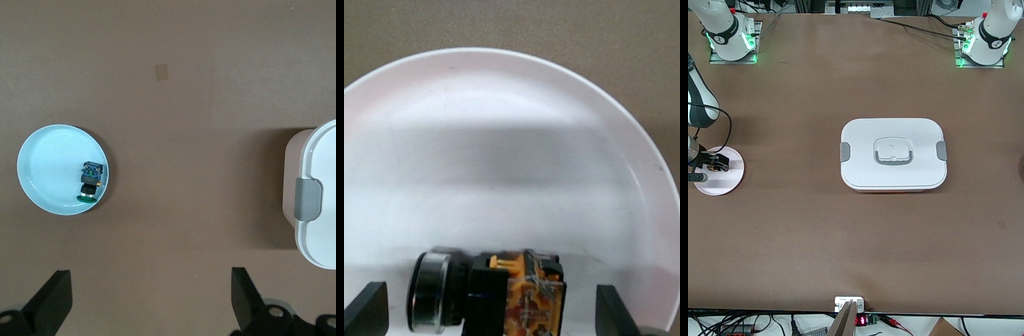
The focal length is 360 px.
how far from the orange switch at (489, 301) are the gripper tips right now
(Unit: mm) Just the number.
16
